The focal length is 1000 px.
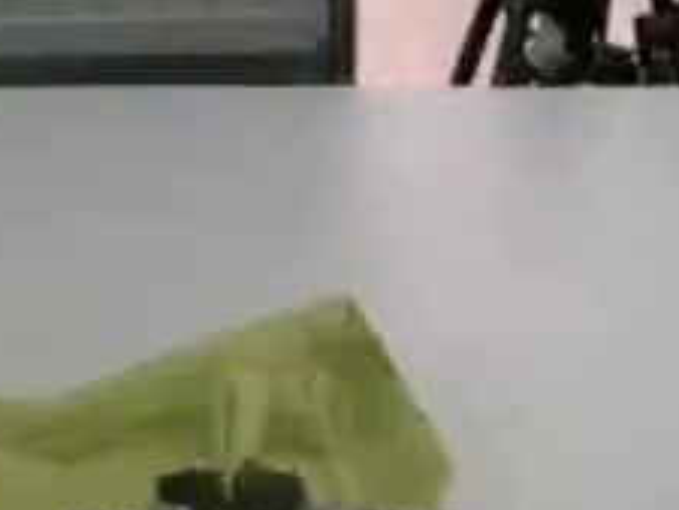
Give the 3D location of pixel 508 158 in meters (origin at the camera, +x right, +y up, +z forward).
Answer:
(0.078, 0.045, 0.486)

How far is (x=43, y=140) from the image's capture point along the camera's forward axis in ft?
1.67

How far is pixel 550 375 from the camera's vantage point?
12.55 inches

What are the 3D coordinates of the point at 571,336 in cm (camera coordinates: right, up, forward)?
(7.5, -2.7, 34.0)

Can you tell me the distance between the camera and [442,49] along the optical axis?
139.4 cm

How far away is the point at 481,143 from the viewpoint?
503mm

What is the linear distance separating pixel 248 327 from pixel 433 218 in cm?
13.4

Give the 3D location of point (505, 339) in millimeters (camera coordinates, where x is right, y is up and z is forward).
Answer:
(53, -28, 337)

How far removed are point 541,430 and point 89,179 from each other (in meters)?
0.26

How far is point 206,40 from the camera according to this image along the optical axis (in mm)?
1000

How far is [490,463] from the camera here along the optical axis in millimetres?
279

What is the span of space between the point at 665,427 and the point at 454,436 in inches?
2.35

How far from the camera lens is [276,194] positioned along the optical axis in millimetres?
443

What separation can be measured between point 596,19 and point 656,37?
0.446 ft

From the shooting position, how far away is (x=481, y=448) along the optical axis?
0.28m

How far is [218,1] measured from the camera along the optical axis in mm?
1044
